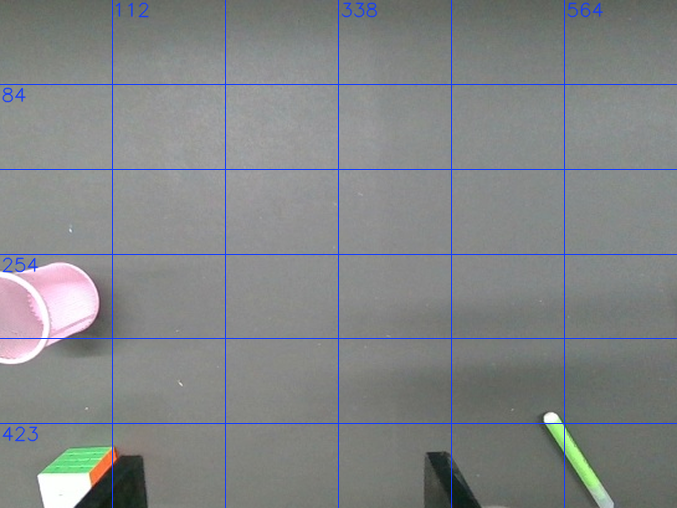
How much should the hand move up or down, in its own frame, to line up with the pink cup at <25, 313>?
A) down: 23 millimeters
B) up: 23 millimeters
B)
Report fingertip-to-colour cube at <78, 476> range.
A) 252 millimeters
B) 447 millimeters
B)
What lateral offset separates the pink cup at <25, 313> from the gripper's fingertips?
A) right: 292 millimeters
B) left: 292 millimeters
B)
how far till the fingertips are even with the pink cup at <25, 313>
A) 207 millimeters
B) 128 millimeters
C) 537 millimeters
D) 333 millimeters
D)
